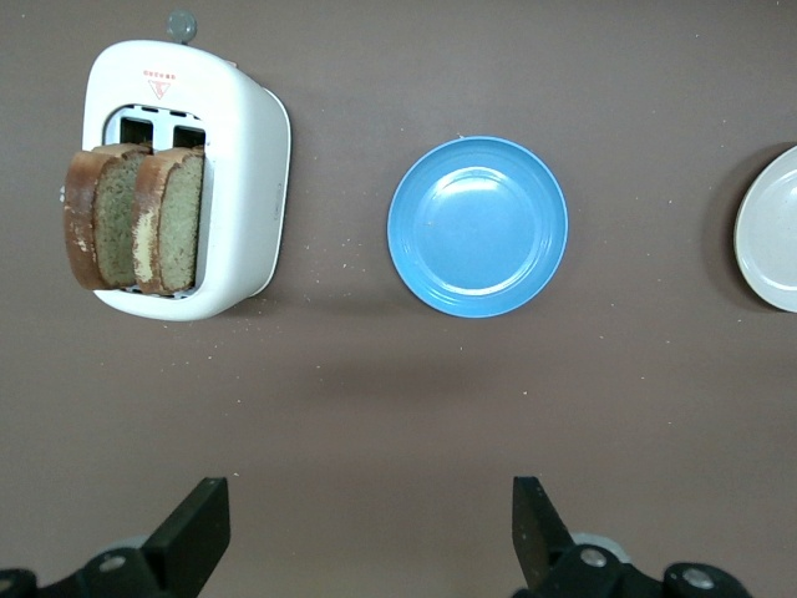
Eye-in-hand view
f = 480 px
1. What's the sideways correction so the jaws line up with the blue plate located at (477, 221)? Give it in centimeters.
Right: 9.4 centimeters
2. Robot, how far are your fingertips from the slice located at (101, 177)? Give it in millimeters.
288 millimeters
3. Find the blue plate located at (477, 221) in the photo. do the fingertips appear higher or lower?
Lower
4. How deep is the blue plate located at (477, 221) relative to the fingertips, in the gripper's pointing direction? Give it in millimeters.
394 millimeters
